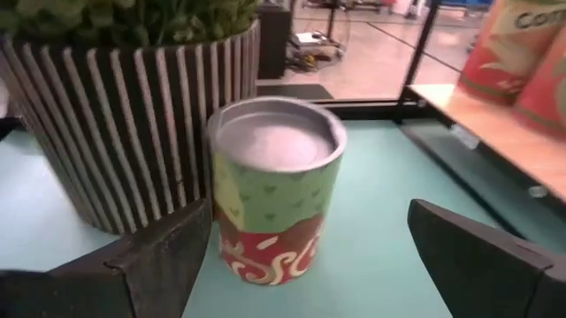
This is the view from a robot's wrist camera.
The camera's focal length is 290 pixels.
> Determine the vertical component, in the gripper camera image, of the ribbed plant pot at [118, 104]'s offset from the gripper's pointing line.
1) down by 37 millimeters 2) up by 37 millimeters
2
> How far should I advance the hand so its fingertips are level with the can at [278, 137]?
22 millimeters
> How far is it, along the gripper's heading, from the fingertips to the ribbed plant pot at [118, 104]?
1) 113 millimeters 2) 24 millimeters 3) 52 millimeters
2
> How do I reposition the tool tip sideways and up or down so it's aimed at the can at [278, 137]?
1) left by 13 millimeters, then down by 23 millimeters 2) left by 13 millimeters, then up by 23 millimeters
2
